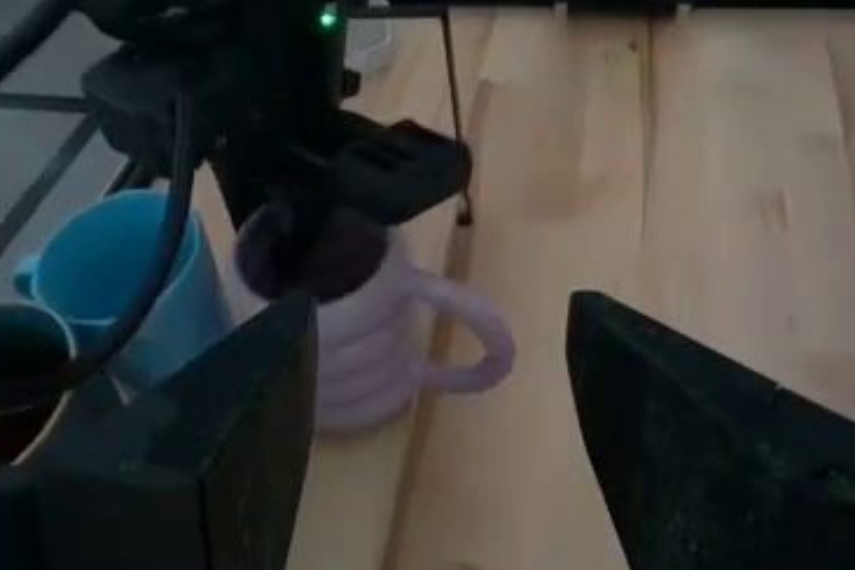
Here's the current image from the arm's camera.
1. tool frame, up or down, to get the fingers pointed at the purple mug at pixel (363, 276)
down
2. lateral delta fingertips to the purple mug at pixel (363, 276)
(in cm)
left by 2
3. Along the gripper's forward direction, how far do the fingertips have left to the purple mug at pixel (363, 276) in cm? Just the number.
21
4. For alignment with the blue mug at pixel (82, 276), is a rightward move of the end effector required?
No.
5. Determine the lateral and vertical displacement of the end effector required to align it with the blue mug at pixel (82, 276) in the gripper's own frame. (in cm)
left by 17 and down by 12
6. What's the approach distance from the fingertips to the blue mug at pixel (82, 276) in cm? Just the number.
27
